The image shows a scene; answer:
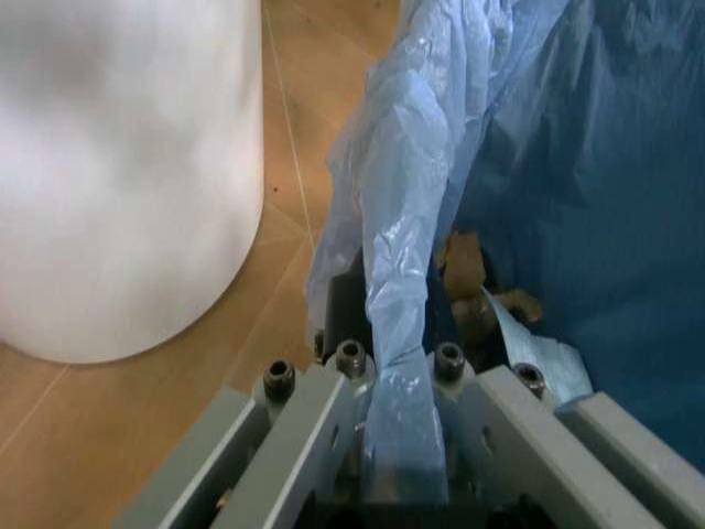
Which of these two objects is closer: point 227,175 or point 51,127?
point 51,127

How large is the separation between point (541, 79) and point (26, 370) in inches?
19.86

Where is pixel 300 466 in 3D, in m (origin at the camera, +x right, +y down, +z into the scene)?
(-0.009, 0.028, 0.066)

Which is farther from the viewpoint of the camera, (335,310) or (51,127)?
(51,127)

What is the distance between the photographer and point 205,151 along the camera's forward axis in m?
0.278

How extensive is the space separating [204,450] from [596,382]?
245 millimetres

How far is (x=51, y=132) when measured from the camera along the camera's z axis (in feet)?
0.617

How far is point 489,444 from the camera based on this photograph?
0.263ft

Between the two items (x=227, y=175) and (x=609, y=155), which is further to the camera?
(x=227, y=175)

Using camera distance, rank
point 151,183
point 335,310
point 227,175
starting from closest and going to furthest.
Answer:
point 335,310
point 151,183
point 227,175

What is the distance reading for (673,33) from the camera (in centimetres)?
15.9

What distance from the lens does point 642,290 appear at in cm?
20.0

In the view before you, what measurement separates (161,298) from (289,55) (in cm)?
38.8

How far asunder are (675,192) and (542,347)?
3.84 inches

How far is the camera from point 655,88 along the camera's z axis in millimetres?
168

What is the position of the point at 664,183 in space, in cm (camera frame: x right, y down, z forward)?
(15.9, -3.1, 17.9)

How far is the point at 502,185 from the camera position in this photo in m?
0.227

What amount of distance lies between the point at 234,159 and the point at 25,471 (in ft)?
1.004

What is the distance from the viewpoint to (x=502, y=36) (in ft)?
0.494

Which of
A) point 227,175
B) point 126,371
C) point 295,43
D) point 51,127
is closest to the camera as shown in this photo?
point 51,127

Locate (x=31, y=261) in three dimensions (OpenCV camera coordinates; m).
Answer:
(-0.221, -0.002, 0.246)

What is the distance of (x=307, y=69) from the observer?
23.15 inches

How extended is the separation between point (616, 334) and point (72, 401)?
1.589 ft
